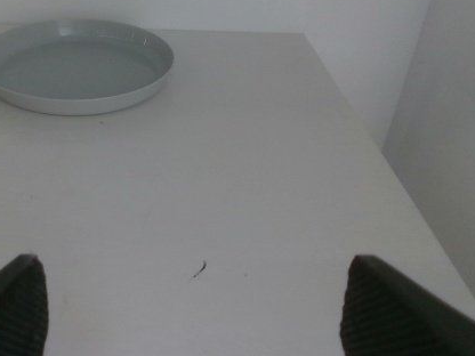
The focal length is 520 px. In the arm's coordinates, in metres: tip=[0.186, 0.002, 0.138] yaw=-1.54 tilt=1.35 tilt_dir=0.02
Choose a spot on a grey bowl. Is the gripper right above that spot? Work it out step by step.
Grey bowl: pixel (77, 64)
Where the gripper would land: below the image
Error right in the image ≈ -0.099 m
Error up in the image ≈ 0.410 m
Image right, in the arm's axes = (cos(yaw), sin(yaw)) = (cos(-1.54), sin(-1.54)) = (0.031, -1.000)
Image up, in the arm's axes = (-sin(yaw), cos(yaw)) = (1.000, 0.031)
Move = error right * image right + error up * image up = -0.099 * (0.031, -1.000) + 0.410 * (1.000, 0.031) = (0.407, 0.112) m
Goal = tip + move = (0.186, 0.002) + (0.407, 0.112) = (0.593, 0.114) m
Distance to move = sqrt(0.407^2 + 0.112^2) = 0.422 m
Lined up (within 0.02 m)? 0.422 >= 0.02, so no
